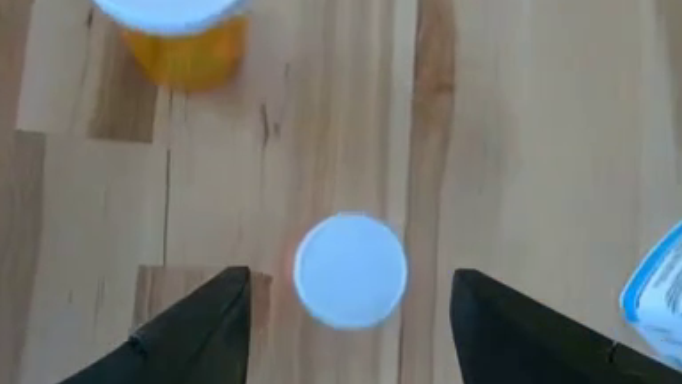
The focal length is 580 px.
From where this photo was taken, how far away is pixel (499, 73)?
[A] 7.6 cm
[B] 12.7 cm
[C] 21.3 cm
C
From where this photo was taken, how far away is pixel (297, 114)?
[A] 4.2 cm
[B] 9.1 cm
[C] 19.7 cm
C
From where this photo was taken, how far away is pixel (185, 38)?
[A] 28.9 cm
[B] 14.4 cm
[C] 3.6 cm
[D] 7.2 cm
B
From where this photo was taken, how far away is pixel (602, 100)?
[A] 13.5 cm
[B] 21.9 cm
B
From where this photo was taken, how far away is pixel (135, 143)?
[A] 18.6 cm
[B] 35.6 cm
A
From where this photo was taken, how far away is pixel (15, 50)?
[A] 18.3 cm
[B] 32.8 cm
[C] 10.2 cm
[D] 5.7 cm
A
